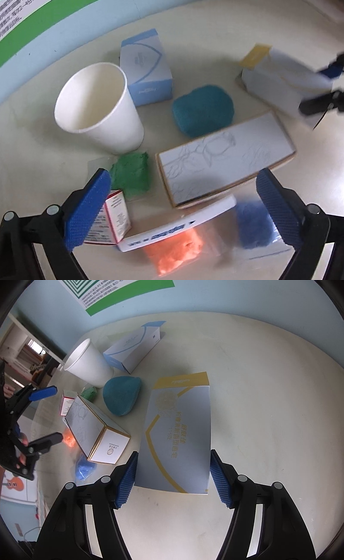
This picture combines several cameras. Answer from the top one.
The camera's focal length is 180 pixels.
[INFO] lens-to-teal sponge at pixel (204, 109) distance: 7.1 inches
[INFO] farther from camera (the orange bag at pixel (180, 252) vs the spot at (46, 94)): The spot at (46, 94)
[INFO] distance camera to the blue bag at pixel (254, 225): 5.1 inches
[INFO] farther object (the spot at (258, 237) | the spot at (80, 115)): The spot at (80, 115)
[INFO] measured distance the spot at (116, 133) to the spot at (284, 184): 6.5 inches
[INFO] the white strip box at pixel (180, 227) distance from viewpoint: 5.3 inches
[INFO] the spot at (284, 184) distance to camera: 6.0 inches
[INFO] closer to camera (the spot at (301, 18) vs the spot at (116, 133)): The spot at (116, 133)
